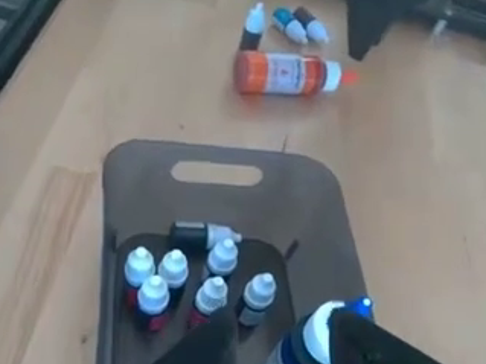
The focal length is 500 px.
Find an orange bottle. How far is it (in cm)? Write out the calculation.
Location: (270, 73)
Endpoints: (294, 93), (295, 55)
Span in pixels = sqrt((295 - 294)^2 + (93 - 55)^2) = 38 px
Actual span ≈ 3.4 cm
Depth = focal length * actual span / span in pixels = 500 * 3.4 / 38 = 44.7 cm
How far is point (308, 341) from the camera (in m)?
0.231
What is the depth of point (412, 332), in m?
0.358
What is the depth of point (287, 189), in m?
0.323
